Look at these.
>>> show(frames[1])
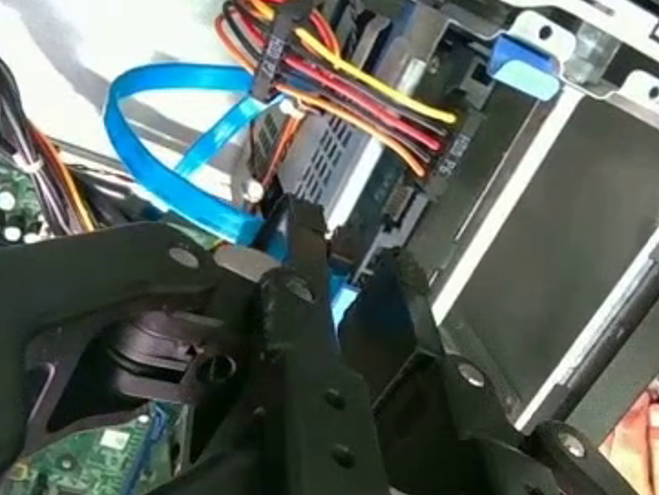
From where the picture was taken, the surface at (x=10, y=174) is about 0.30 m away.
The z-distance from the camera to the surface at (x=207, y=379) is 0.11 m.
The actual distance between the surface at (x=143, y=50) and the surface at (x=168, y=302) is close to 0.24 m.
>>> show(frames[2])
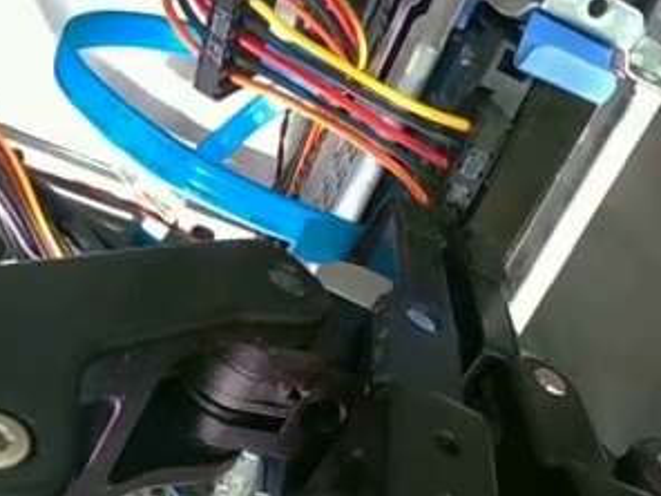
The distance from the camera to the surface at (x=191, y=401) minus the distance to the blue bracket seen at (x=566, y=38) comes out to -0.04 m.
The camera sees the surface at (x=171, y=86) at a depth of 0.31 m.
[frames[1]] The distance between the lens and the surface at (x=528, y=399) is 0.22 m.
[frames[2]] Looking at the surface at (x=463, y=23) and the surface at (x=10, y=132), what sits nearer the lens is the surface at (x=463, y=23).
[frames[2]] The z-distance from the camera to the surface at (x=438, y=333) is 0.12 m.
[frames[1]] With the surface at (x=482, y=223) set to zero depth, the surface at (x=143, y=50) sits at 0.11 m.
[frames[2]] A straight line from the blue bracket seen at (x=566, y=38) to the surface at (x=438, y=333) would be 0.06 m long.
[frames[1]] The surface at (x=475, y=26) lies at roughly 0.18 m from the camera.
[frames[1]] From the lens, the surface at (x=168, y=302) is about 0.10 m away.
